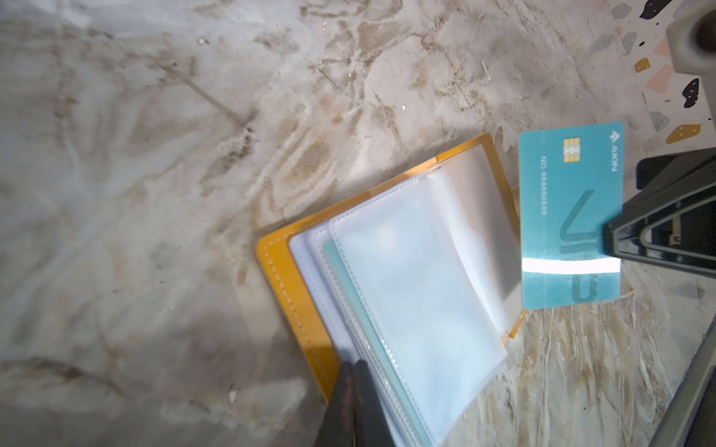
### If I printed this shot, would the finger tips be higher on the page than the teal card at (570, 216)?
No.

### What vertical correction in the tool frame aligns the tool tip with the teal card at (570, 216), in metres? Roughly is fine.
Up: 0.04 metres.

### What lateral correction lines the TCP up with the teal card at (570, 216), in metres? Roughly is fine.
Right: 0.12 metres.

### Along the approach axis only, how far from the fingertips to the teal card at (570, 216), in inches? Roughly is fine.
2 inches.

